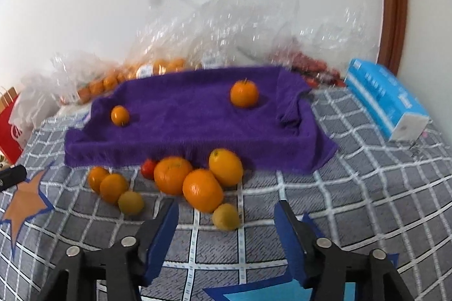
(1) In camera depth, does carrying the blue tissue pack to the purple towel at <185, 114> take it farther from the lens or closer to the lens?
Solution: Farther.
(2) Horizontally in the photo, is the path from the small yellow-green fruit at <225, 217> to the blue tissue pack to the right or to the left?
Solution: Right.
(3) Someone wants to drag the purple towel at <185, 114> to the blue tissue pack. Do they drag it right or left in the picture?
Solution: Right.
